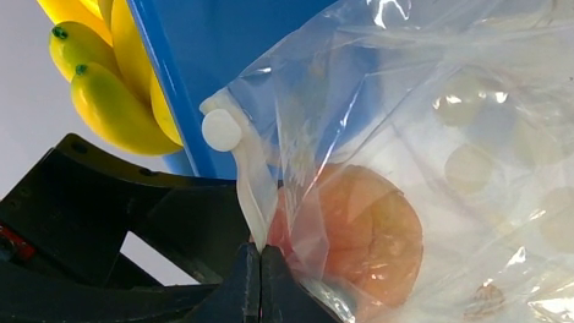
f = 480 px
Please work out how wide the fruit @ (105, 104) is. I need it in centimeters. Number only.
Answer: 2.9
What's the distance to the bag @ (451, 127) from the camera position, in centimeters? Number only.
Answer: 20.3
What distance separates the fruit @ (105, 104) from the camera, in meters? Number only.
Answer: 0.255
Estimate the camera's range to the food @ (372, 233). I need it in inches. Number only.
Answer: 6.8
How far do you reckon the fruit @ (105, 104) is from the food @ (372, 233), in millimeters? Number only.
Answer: 160
